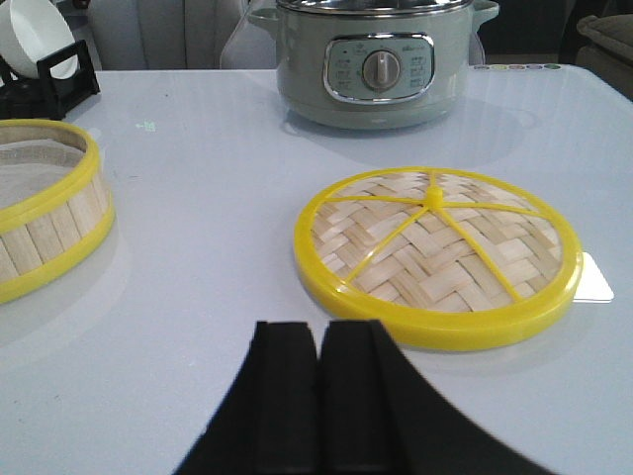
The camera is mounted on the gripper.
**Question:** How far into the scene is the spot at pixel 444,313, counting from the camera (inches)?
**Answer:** 12.1 in

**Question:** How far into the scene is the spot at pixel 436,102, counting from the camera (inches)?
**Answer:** 22.4 in

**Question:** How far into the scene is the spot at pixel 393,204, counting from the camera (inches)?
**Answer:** 15.4 in

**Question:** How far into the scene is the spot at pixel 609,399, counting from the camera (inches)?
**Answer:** 11.0 in

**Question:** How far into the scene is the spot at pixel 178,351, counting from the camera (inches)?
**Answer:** 12.5 in

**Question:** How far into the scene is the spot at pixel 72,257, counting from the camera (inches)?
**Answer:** 15.3 in

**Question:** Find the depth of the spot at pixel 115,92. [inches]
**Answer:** 30.2 in

